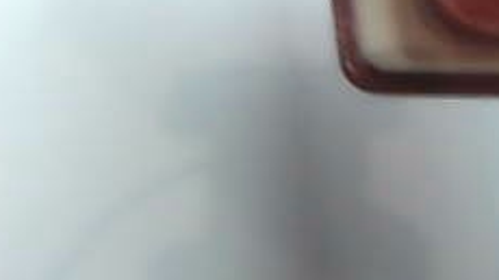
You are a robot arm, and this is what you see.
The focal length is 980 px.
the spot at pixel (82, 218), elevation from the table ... 0.0 cm
